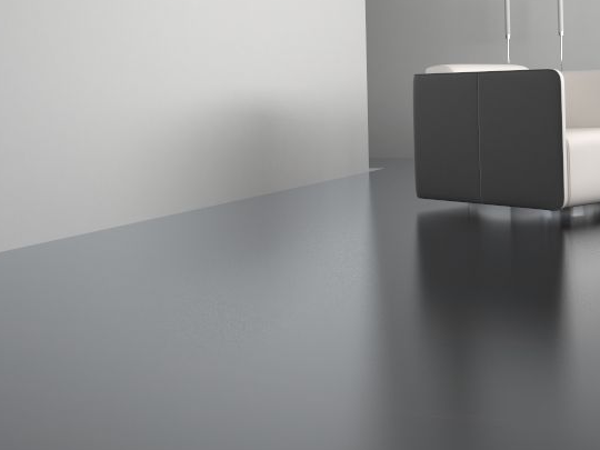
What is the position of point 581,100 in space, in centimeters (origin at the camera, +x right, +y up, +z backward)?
(142, 62, -484)

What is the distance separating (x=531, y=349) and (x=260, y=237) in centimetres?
194

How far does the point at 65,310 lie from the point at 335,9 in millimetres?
4150

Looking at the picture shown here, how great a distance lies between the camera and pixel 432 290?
2879 mm

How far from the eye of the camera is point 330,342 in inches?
91.8

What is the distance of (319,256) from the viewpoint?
3.53 meters

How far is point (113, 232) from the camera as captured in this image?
14.0 feet

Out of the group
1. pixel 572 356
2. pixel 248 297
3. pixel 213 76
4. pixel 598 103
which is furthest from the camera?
pixel 213 76

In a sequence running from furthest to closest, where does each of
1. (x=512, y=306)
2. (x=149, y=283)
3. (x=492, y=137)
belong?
(x=492, y=137)
(x=149, y=283)
(x=512, y=306)

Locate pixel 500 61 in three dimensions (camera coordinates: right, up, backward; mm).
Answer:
(1662, 1339, -7953)

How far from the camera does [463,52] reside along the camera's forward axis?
808 centimetres

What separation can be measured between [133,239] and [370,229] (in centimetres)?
97

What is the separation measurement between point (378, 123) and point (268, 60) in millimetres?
2989

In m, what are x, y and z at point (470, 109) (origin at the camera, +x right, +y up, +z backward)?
(0.79, 0.53, -4.50)

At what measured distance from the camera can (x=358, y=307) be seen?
269cm

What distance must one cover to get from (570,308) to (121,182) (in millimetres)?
2442

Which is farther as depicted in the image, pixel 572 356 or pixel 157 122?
pixel 157 122

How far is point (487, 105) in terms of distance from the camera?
14.5ft

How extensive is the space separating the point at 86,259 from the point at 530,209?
79.1 inches

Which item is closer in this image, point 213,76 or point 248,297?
point 248,297

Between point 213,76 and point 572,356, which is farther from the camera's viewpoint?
point 213,76

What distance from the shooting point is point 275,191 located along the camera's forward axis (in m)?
5.80

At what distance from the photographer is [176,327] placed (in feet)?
8.30
